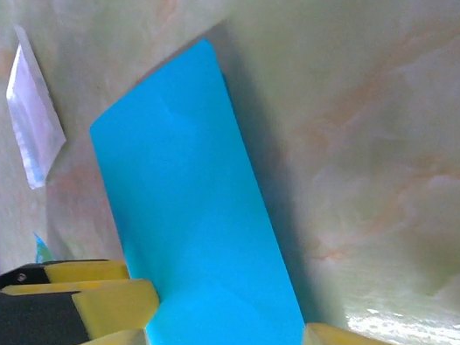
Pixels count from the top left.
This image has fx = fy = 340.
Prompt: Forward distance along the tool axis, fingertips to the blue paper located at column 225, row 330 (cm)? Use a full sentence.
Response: The gripper's remaining advance to be level with the blue paper located at column 225, row 330 is 3.9cm.

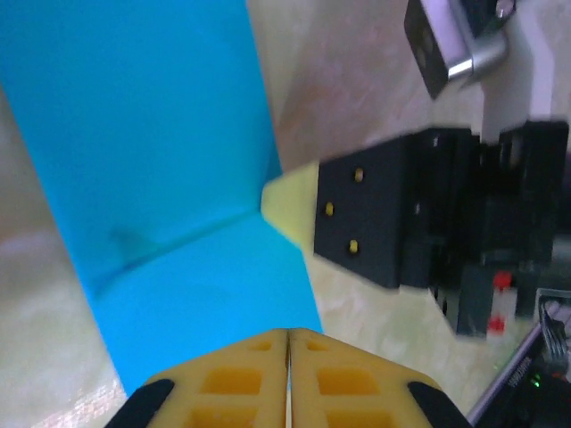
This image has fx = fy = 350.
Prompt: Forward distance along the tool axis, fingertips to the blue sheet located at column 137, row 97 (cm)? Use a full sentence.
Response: The gripper's remaining advance to be level with the blue sheet located at column 137, row 97 is 7.0cm.

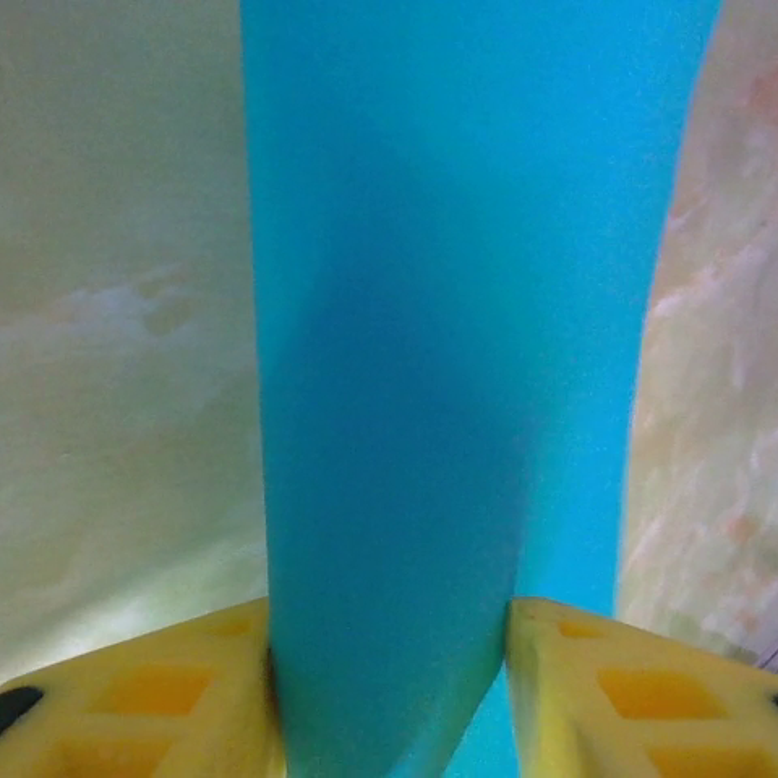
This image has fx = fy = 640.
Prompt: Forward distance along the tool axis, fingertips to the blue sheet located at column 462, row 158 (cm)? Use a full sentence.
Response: The gripper's remaining advance to be level with the blue sheet located at column 462, row 158 is 3.4cm.

